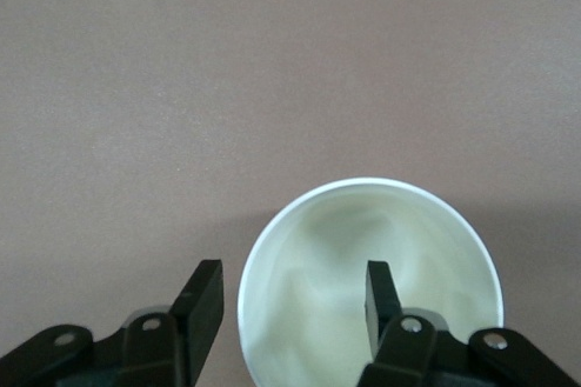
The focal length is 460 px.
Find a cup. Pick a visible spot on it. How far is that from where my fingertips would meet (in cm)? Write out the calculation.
Where the fingertips would meet: pixel (292, 301), depth ≈ 16.4 cm
Cup: pixel (300, 306), depth ≈ 19.5 cm
Forward = object depth − fingertip depth = 19.5 − 16.4 = 3.1 cm
Right of the fingertips ≈ 0.1 cm
Down from the fingertips ≈ 1.4 cm
Total distance = √(forward² + right² + down²) = √(3.1² + 0.1² + 1.4²) = 3.4 cm
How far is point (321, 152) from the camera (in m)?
0.218
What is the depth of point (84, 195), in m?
0.217
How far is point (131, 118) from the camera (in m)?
0.221
